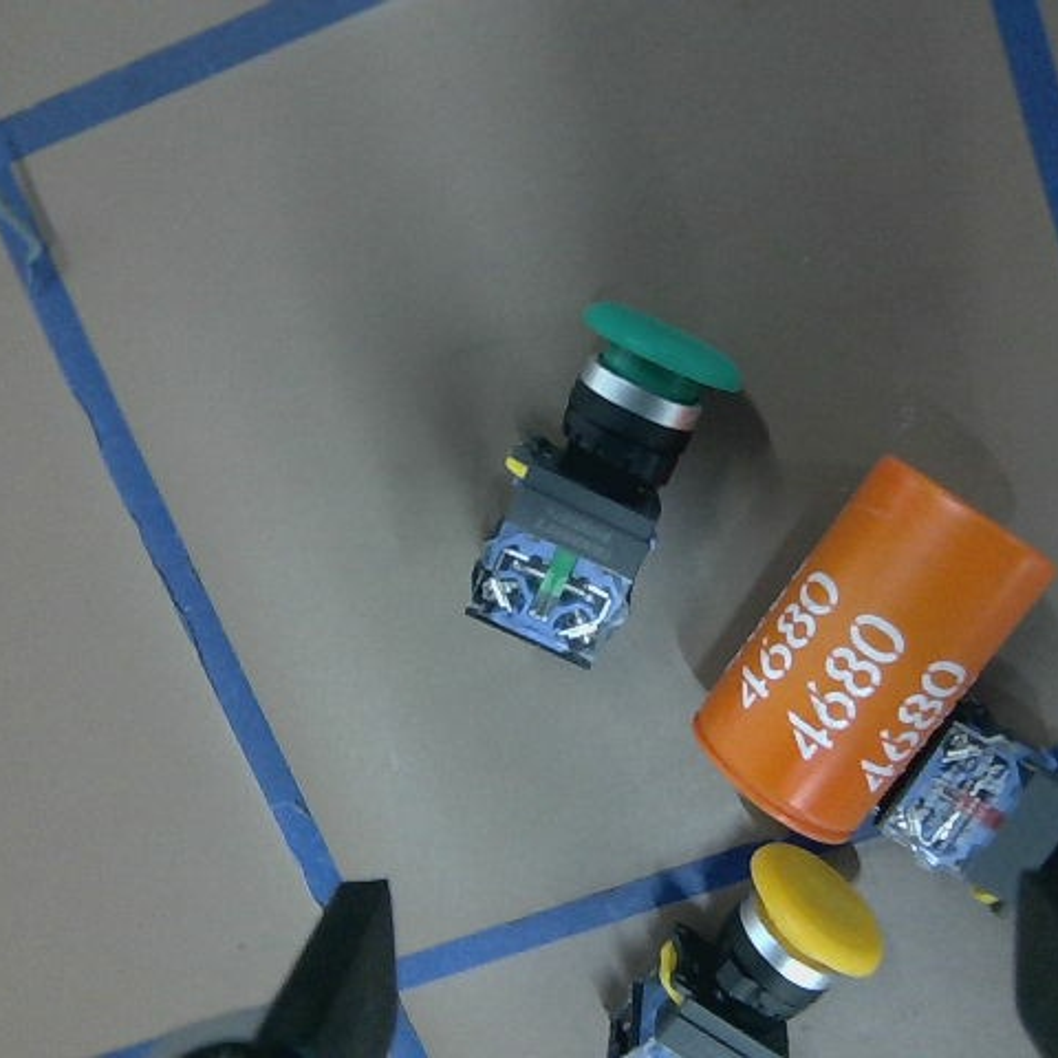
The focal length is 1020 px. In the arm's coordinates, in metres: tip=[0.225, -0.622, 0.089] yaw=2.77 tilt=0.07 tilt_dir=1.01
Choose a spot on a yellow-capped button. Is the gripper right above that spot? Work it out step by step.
Yellow-capped button: pixel (814, 909)
Spot straight below the gripper: (672, 676)
Offset right in the picture ~ 0.033 m
Offset up in the picture ~ -0.051 m
Picture right, in the arm's axes = (cos(yaw), sin(yaw)) = (cos(2.77), sin(2.77)) = (-0.932, 0.363)
Picture up, in the arm's axes = (-sin(yaw), cos(yaw)) = (-0.363, -0.932)
Move = offset right * picture right + offset up * picture up = 0.033 * (-0.932, 0.363) + (-0.051) * (-0.363, -0.932) = (-0.012, 0.060) m
New position = tip + move = (0.225, -0.622) + (-0.012, 0.060) = (0.213, -0.562) m
Length of the move = sqrt((-0.012)**2 + 0.060**2) = 0.061 m
Lined up (within 0.02 m)? 0.061 >= 0.02, so no
